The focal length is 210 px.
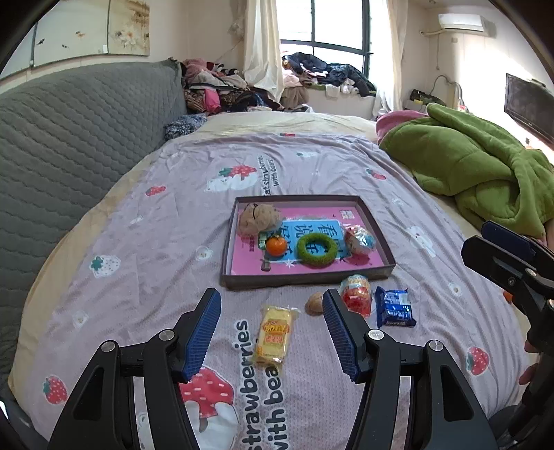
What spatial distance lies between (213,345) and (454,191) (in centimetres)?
80.2

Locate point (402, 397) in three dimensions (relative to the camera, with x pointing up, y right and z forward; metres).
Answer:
(-0.212, 0.171, 0.184)

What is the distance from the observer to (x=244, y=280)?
0.334 metres

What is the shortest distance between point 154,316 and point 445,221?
717 millimetres

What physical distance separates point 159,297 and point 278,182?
0.428 meters

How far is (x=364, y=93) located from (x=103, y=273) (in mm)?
3144

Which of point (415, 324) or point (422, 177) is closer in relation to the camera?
point (415, 324)

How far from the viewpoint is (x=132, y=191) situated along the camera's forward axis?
0.571 meters

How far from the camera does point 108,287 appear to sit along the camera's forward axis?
1.029 feet

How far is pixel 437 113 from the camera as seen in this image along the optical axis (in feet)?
1.849

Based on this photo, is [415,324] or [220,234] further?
[220,234]

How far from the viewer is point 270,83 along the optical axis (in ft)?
6.247

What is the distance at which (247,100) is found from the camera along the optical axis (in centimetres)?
164.4

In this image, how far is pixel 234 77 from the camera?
1669mm

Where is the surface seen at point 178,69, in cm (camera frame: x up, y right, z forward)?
(136.7, -77.0, 120.9)

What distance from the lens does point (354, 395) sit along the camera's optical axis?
0.198m

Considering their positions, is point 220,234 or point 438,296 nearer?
point 438,296
